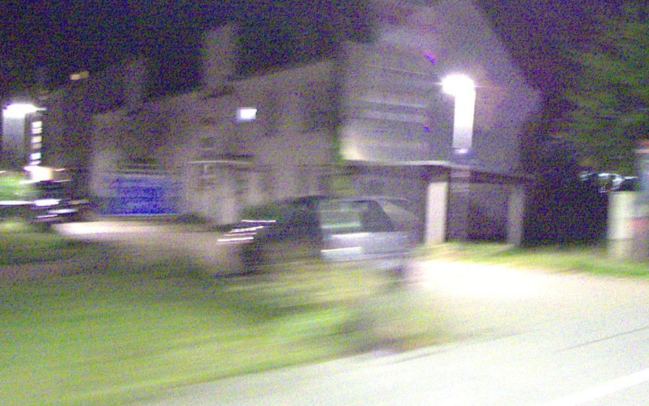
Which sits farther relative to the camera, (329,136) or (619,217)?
(329,136)

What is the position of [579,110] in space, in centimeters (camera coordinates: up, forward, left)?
(204, 1326, -579)

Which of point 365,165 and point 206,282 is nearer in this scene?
point 206,282

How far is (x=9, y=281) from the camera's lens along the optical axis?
9788 millimetres

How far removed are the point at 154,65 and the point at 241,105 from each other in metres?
11.6

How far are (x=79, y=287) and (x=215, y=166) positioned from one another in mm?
18269

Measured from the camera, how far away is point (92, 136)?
43.8 meters

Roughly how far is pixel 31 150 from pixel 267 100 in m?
44.9

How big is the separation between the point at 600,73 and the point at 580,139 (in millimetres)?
2138

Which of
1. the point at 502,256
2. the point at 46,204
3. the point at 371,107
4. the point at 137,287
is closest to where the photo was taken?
the point at 137,287

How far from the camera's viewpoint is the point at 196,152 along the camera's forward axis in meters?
29.9

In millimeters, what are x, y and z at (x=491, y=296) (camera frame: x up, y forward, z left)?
(-1232, 8102, -2273)

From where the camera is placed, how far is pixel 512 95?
24.2 m

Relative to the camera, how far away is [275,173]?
23737 millimetres

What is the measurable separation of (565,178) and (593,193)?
160 cm

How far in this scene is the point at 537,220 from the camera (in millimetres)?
24148

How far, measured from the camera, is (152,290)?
27.3ft

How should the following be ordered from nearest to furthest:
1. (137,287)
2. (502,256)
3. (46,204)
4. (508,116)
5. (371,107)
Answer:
(137,287)
(502,256)
(371,107)
(508,116)
(46,204)

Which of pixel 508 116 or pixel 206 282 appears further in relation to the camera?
pixel 508 116

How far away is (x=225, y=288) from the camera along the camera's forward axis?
8.58 metres

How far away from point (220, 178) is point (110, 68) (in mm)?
29091

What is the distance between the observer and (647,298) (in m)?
7.36

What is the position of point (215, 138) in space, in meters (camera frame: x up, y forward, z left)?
(2.69, 27.36, 4.57)
